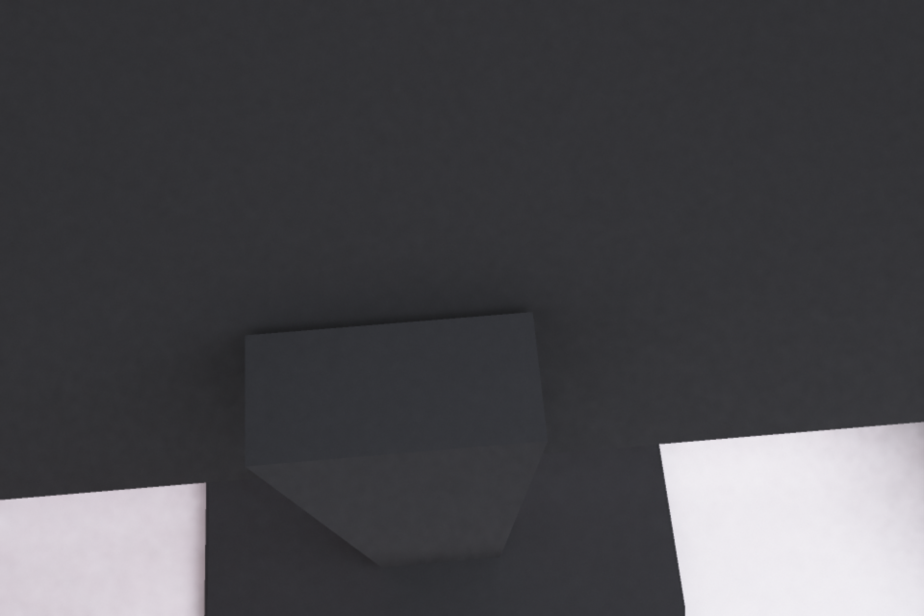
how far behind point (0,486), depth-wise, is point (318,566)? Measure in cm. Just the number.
12.0

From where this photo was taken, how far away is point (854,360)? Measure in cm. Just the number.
23.3

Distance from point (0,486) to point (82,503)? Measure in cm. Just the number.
14.9

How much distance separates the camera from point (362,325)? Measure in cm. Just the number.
17.6

